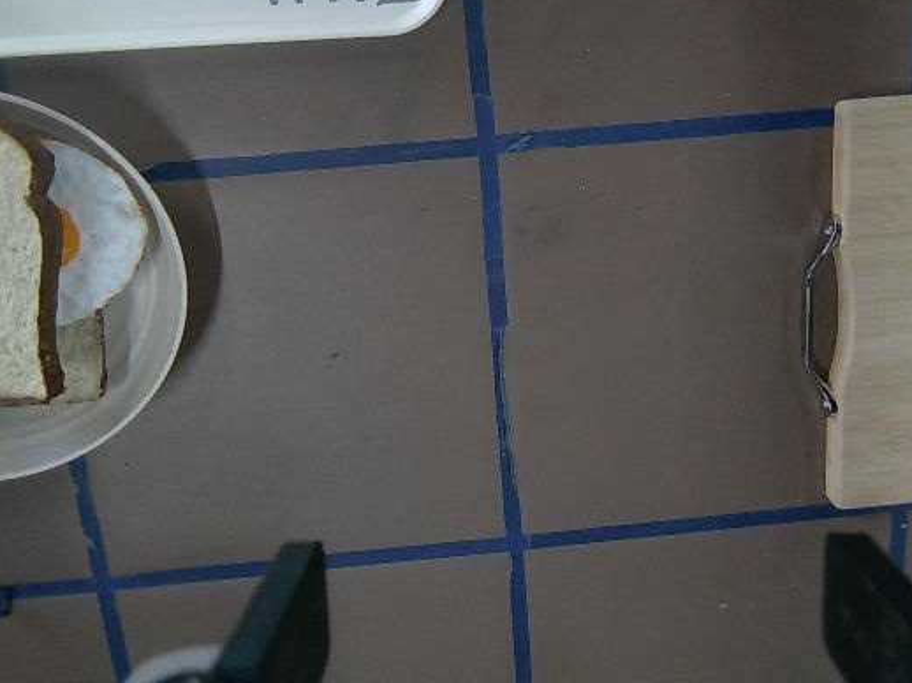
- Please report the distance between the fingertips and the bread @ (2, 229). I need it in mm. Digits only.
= 343
